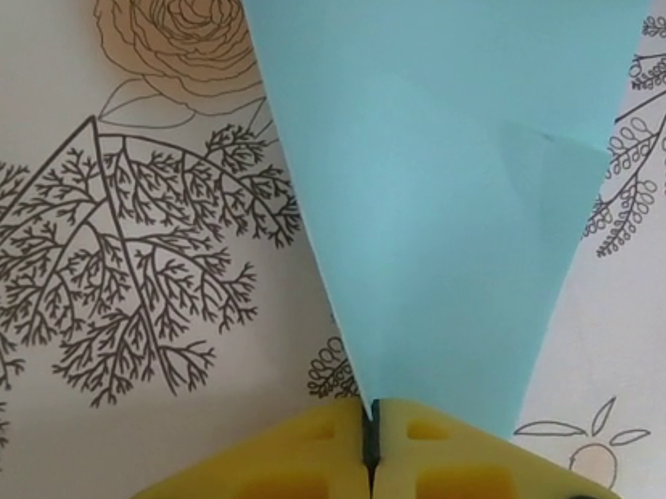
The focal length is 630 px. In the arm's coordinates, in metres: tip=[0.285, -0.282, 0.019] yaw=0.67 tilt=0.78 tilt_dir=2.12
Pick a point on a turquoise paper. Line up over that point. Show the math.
Turquoise paper: pixel (428, 134)
Where the gripper would land: (368, 429)
Gap right in the image ≈ 0.011 m
Gap up in the image ≈ 0.049 m
Image right, in the arm's axes = (cos(yaw), sin(yaw)) = (cos(0.67), sin(0.67)) = (0.784, 0.621)
Image up, in the arm's axes = (-sin(yaw), cos(yaw)) = (-0.621, 0.784)
Move = gap right × image right + gap up × image up = 0.011 × (0.784, 0.621) + 0.049 × (-0.621, 0.784) = (-0.022, 0.045) m
New position = tip + move = (0.285, -0.282) + (-0.022, 0.045) = (0.263, -0.237) m
Distance to move = √((-0.022)² + 0.045²) = 0.050 m
Lined up already (within 0.02 m)? 0.050 ≥ 0.02, so no
